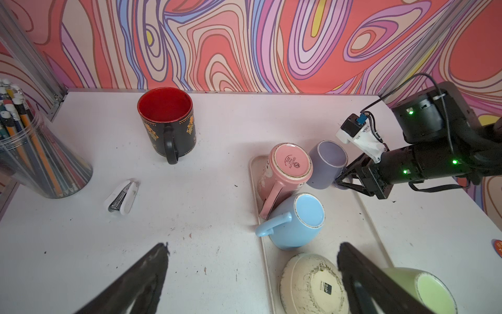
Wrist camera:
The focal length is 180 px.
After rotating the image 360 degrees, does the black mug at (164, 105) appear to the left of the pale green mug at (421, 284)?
yes
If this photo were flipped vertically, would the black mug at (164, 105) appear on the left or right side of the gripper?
left
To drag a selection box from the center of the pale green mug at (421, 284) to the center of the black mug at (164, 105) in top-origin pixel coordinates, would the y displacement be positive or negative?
negative
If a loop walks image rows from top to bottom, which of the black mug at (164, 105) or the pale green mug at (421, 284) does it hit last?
the pale green mug
